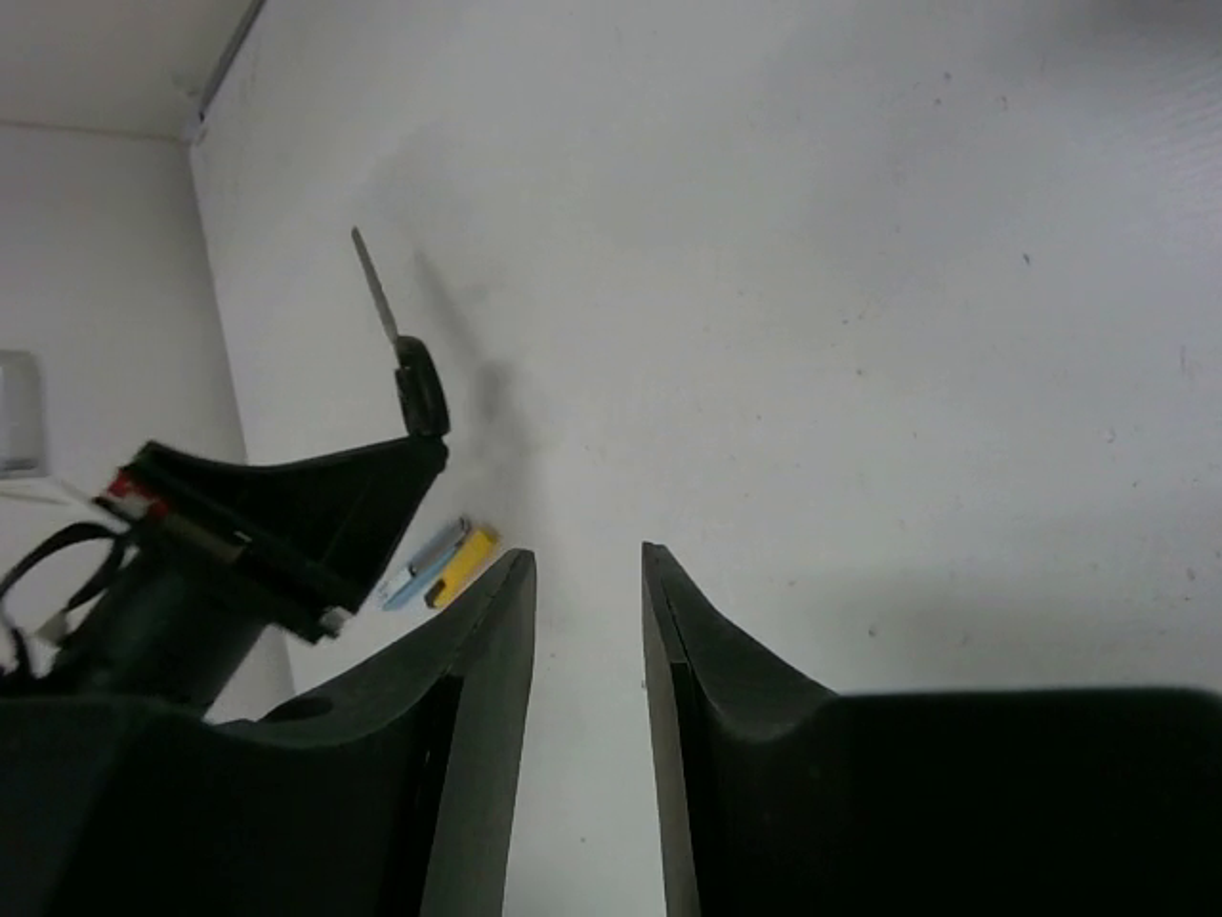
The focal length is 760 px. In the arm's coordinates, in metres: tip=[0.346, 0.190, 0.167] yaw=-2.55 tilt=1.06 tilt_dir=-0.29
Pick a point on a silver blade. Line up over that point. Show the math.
Silver blade: at (363, 253)
Going straight down, the gripper lands at: (928, 481)
Offset right in the picture ≈ -0.373 m
Offset up in the picture ≈ 0.111 m
Picture right, in the arm's axes = (cos(yaw), sin(yaw)) = (cos(-2.55), sin(-2.55)) = (-0.830, -0.558)
Picture up, in the arm's axes = (-sin(yaw), cos(yaw)) = (0.558, -0.830)
Move = offset right × picture right + offset up × picture up = -0.373 × (-0.830, -0.558) + 0.111 × (0.558, -0.830) = (0.372, 0.116) m
New position = tip + move = (0.346, 0.190) + (0.372, 0.116) = (0.718, 0.306) m
Distance to move = √(0.372² + 0.116²) = 0.390 m
Lined up before moving (within 0.02 m)? 0.390 ≥ 0.02, so no
